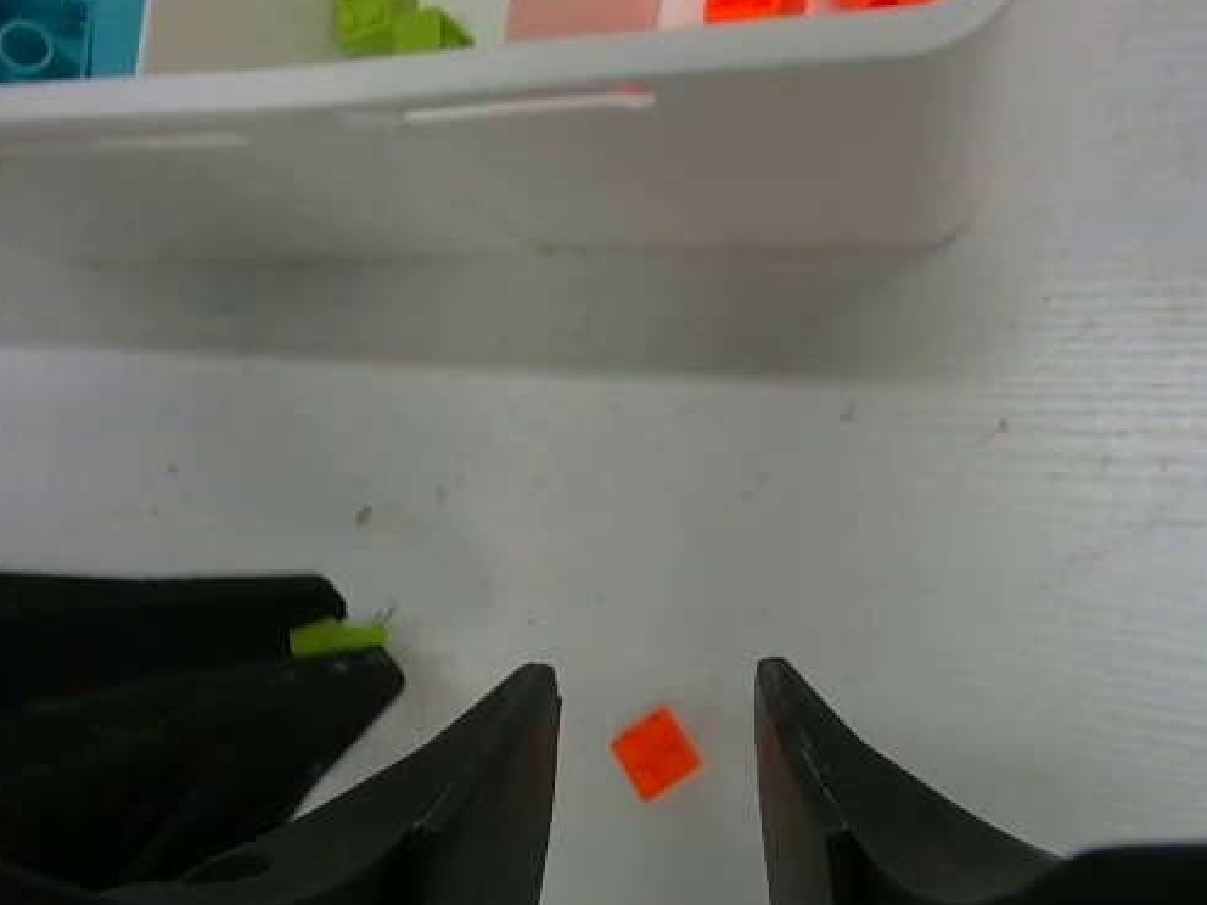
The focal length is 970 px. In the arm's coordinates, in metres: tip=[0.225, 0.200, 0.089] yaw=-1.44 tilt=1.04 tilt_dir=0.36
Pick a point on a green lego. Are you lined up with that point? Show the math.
Green lego: at (373, 1)
Where the gripper would land, going straight down: (777, 677)
Gap right in the picture ≈ -0.092 m
Gap up in the picture ≈ 0.167 m
Picture right, in the arm's axes = (cos(yaw), sin(yaw)) = (cos(-1.44), sin(-1.44)) = (0.130, -0.991)
Picture up, in the arm's axes = (-sin(yaw), cos(yaw)) = (0.991, 0.130)
Move = gap right * picture right + gap up * picture up = -0.092 * (0.130, -0.991) + 0.167 * (0.991, 0.130) = (0.154, 0.113) m
Goal = tip + move = (0.225, 0.200) + (0.154, 0.113) = (0.379, 0.313) m
Length of the move = sqrt(0.154^2 + 0.113^2) = 0.191 m
Lined up (within 0.02 m)? 0.191 >= 0.02, so no
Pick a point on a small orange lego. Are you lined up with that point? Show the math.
Small orange lego: at (653, 750)
Where the gripper would land, going straight down: (777, 677)
Gap right in the picture ≈ -0.029 m
Gap up in the picture ≈ -0.016 m
Picture right, in the arm's axes = (cos(yaw), sin(yaw)) = (cos(-1.44), sin(-1.44)) = (0.130, -0.991)
Picture up, in the arm's axes = (-sin(yaw), cos(yaw)) = (0.991, 0.130)
Move = gap right * picture right + gap up * picture up = -0.029 * (0.130, -0.991) + (-0.016) * (0.991, 0.130) = (-0.020, 0.027) m
Goal = tip + move = (0.225, 0.200) + (-0.020, 0.027) = (0.205, 0.227) m
Length of the move = sqrt((-0.020)^2 + 0.027^2) = 0.034 m
Lined up (within 0.02 m)? 0.034 >= 0.02, so no
